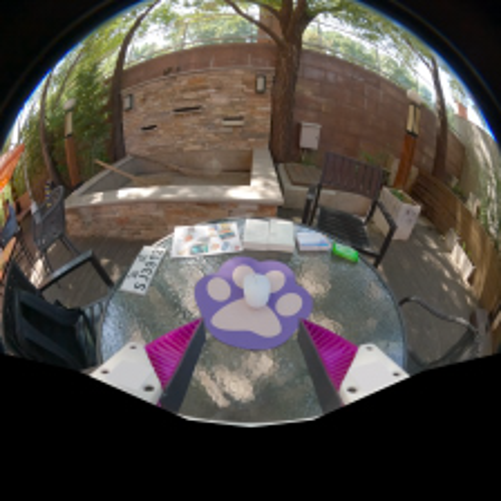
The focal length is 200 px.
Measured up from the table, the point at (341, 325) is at 0.0 cm.
